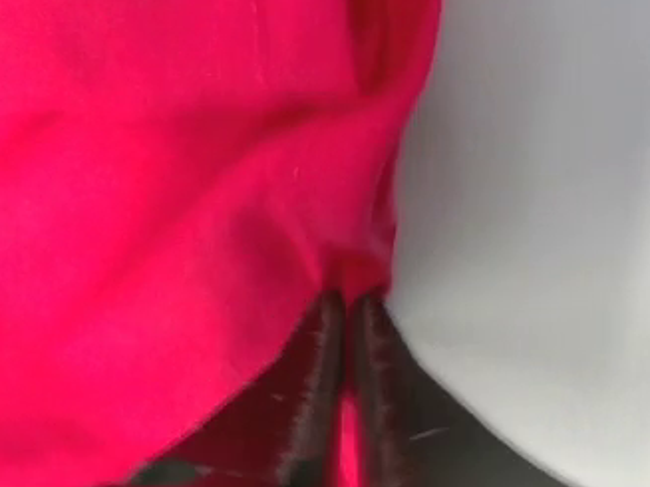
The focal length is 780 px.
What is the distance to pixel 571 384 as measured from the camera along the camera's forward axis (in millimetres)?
155

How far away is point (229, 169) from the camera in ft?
0.51

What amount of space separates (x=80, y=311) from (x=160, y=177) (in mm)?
40

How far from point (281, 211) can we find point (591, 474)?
3.40 inches

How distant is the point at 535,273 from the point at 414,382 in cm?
6.5

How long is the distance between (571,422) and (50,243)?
118 millimetres

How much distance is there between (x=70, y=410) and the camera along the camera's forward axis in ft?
0.60

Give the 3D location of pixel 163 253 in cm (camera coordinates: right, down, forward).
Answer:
(-3.4, 0.2, 16.5)

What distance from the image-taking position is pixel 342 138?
0.15 meters

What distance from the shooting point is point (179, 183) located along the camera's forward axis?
0.16 metres

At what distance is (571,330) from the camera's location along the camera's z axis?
5.96 inches

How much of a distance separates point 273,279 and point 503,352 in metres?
0.05

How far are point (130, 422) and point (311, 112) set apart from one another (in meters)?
0.08

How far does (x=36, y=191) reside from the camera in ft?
0.55

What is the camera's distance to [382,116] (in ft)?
0.47

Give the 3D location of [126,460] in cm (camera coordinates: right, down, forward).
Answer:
(-4.6, 5.1, 17.9)

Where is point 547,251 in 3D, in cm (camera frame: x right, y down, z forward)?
(4.3, 0.1, 14.8)

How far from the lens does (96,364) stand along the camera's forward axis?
177 millimetres
